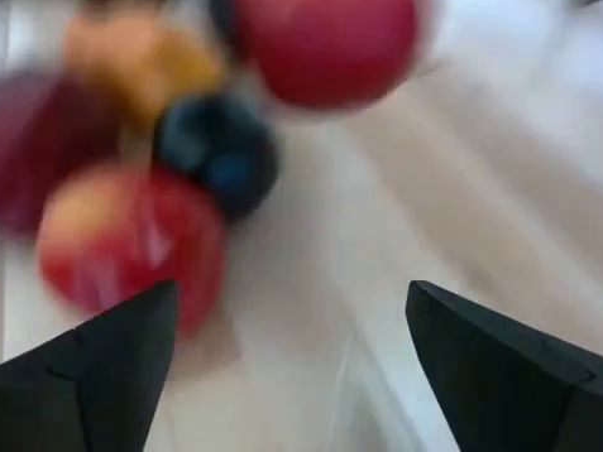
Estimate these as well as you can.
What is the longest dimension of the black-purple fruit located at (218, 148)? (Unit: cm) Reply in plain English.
Best guess, 5.3 cm.
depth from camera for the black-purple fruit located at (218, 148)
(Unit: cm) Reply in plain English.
Its depth is about 15.5 cm.
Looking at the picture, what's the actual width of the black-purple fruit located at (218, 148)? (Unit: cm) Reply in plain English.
I'd put it at 3.7 cm.
